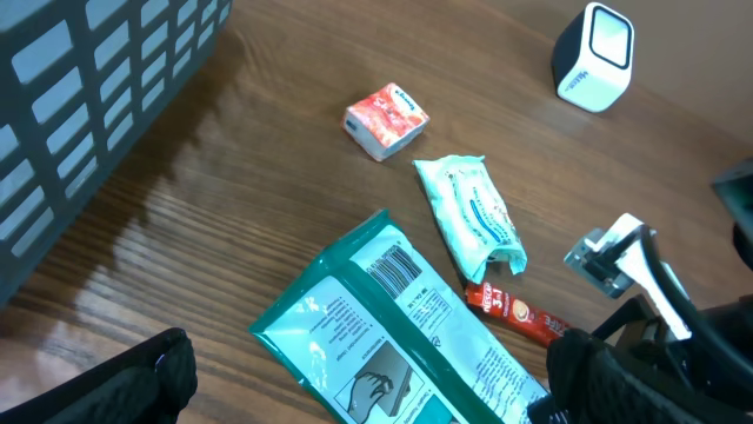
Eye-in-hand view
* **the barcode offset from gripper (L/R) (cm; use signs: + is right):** +1.3
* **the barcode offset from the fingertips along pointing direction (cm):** 17.9
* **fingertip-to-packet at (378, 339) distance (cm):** 18.5
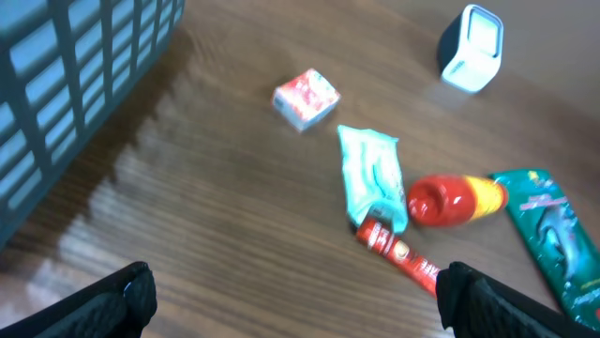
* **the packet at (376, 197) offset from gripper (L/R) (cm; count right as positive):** +7.7
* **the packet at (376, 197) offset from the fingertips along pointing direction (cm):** 19.4
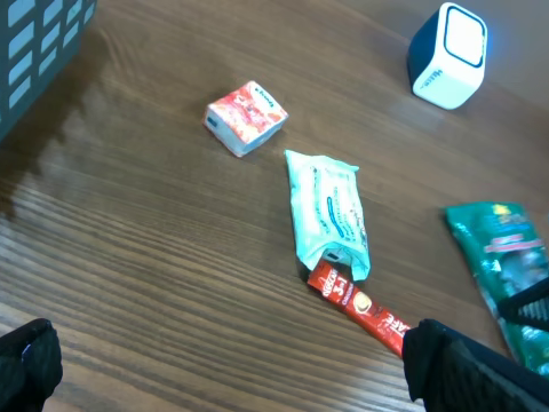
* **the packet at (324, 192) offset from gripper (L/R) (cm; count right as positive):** +7.9
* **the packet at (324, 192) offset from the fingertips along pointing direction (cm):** 23.7
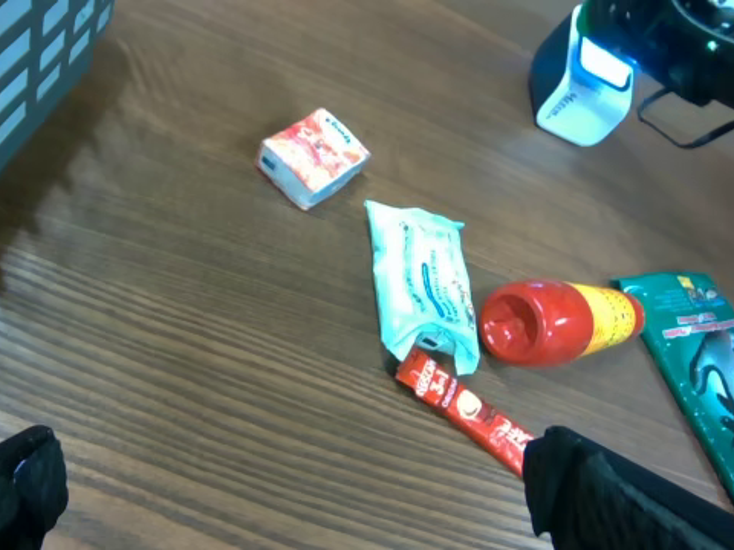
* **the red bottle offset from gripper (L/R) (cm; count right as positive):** +16.3
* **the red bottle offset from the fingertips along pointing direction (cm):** 20.4
